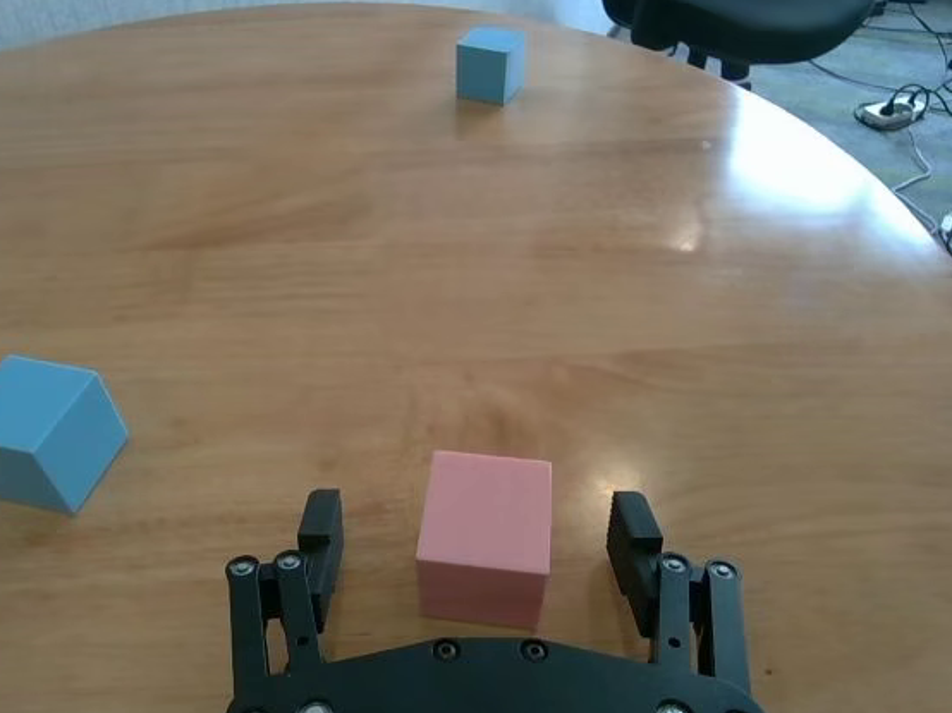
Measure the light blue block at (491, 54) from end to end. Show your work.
True size ≈ 4.1 cm
Endpoints: (491, 28), (491, 102)
Size in the image = 102 - 28 = 74 px
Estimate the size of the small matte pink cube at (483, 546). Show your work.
True size ≈ 4.1 cm
Endpoints: (476, 621), (493, 457)
Size in the image = sqrt((493 - 476)^2 + (621 - 457)^2) = 165 px
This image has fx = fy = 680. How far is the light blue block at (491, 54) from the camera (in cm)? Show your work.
Depth = focal length * true size / size in the image = 680 * 4.1 / 74 = 37.7 cm
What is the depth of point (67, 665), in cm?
16.3
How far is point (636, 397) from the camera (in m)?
0.222
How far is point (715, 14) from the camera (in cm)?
140.6
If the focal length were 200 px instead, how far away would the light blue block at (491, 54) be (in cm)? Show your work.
Depth = focal length * true size / size in the image = 200 * 4.1 / 74 = 11.1 cm
